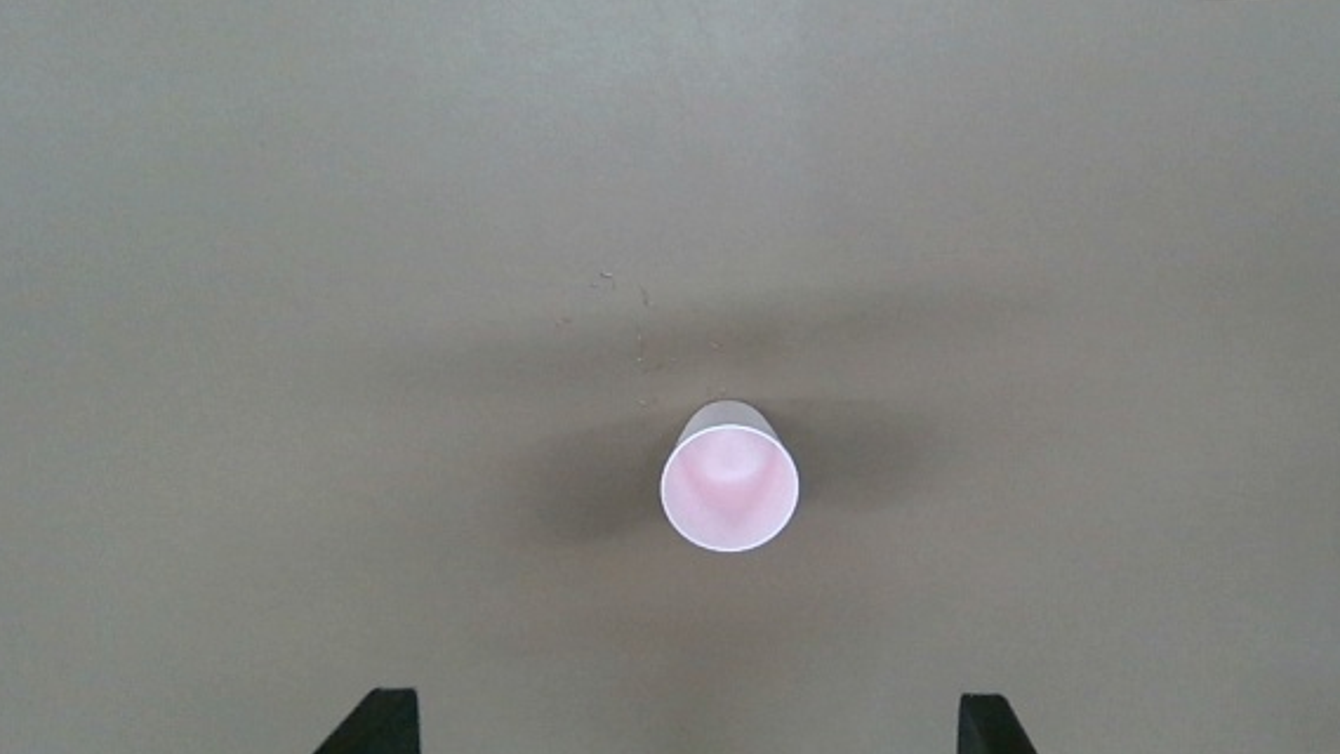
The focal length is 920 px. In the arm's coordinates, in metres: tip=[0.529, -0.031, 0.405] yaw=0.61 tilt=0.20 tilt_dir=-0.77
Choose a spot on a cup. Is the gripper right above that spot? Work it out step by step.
Cup: pixel (728, 479)
Going straight down, the gripper lands at: (707, 283)
Error right in the picture ≈ 0.010 m
Error up in the picture ≈ -0.123 m
Picture right, in the arm's axes = (cos(yaw), sin(yaw)) = (cos(0.61), sin(0.61)) = (0.820, 0.573)
Picture up, in the arm's axes = (-sin(yaw), cos(yaw)) = (-0.573, 0.820)
Move = error right · picture right + error up · picture up = 0.010 · (0.820, 0.573) + (-0.123) · (-0.573, 0.820) = (0.079, -0.095) m
New position = tip + move = (0.529, -0.031) + (0.079, -0.095) = (0.608, -0.126) m
Distance to move = √(0.079² + (-0.095)²) = 0.124 m
Lined up (within 0.02 m)? 0.124 ≥ 0.02, so no
